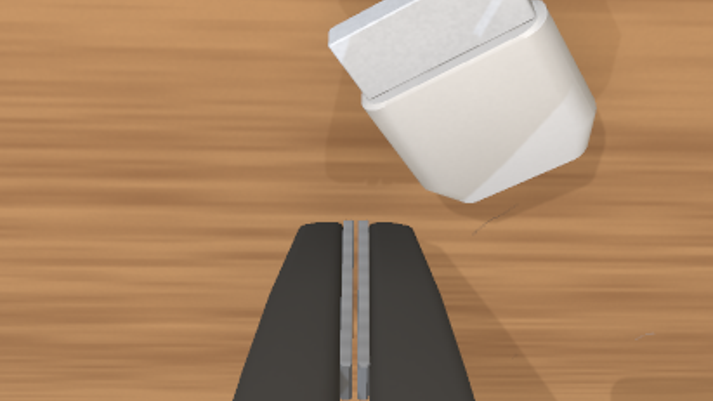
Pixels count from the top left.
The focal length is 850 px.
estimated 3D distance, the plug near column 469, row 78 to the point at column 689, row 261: 65 millimetres.
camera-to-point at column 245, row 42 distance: 123 millimetres.
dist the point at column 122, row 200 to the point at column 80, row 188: 7 millimetres.
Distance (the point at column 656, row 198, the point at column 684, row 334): 39 millimetres.
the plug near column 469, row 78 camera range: 116 millimetres.
